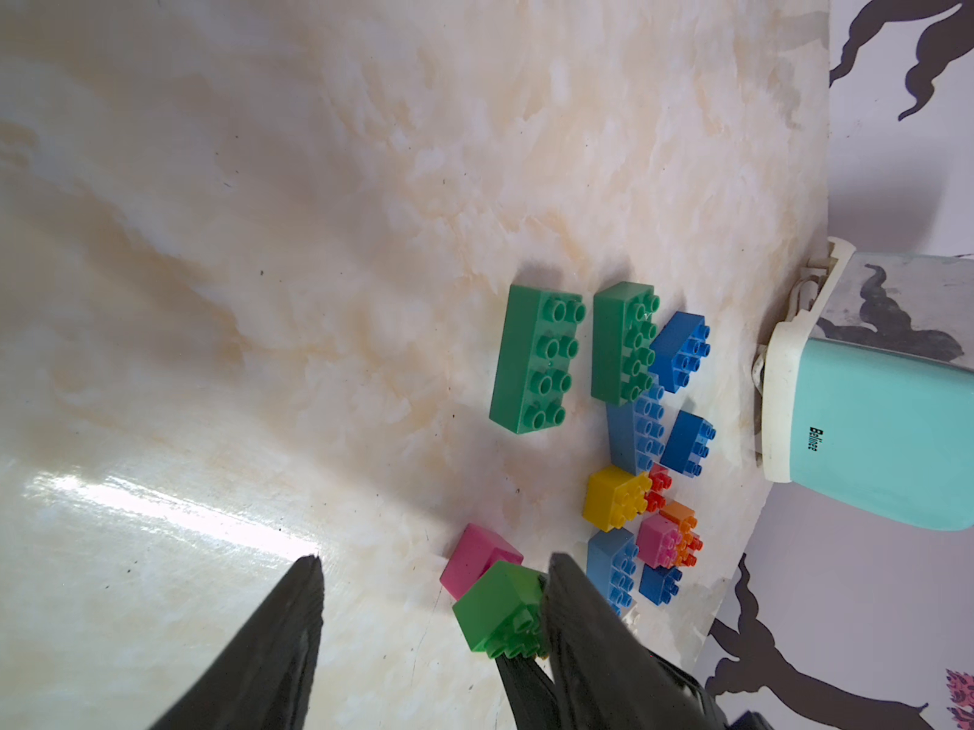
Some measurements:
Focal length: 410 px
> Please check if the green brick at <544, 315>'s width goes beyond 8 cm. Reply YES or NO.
NO
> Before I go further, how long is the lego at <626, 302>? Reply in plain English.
It's about 6.7 cm long.
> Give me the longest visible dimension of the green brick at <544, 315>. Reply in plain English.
About 6.1 cm, I think.
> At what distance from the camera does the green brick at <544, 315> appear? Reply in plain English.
It's 17.9 cm away.
